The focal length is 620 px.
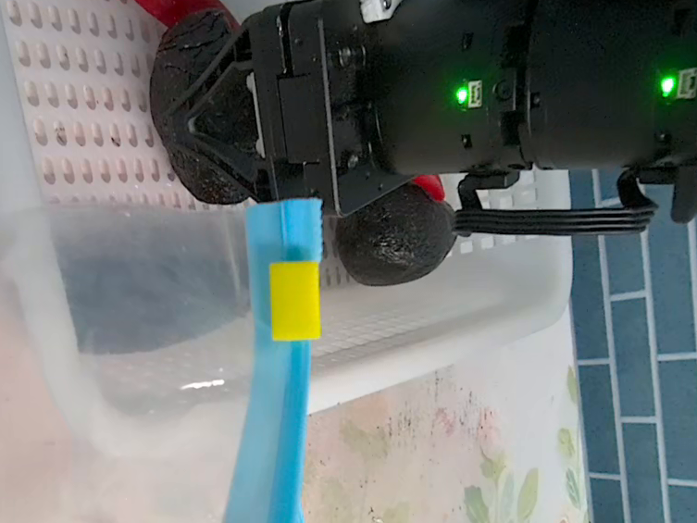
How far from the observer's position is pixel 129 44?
0.327 metres

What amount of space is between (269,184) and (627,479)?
0.643 meters

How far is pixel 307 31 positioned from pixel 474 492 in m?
0.403

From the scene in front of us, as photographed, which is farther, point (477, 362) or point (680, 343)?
point (680, 343)

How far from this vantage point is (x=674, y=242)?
0.688 metres

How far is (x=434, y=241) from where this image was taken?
1.192ft

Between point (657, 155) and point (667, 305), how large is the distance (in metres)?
0.557

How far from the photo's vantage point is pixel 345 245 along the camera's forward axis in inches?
14.16

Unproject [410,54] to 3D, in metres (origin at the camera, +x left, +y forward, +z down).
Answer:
(-0.016, 0.219, -0.057)

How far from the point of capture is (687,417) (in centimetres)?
68.2

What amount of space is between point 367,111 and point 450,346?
147 mm

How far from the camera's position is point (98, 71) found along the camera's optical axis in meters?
0.313

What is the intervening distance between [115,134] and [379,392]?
235 mm

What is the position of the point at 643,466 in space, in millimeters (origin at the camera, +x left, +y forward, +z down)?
(-320, 709, 216)

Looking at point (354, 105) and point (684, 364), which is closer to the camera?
point (354, 105)

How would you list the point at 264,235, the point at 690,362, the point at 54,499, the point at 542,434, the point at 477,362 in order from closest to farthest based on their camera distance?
the point at 264,235 → the point at 54,499 → the point at 477,362 → the point at 542,434 → the point at 690,362

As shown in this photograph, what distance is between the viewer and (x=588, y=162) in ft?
0.674

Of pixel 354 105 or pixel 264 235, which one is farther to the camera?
pixel 354 105

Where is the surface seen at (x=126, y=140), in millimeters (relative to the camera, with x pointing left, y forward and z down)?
(112, 316, -54)

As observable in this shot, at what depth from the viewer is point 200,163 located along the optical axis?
262 mm

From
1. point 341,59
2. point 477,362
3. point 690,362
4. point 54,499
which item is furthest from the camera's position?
point 690,362

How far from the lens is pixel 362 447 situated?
41.8cm

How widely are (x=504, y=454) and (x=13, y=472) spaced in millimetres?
426
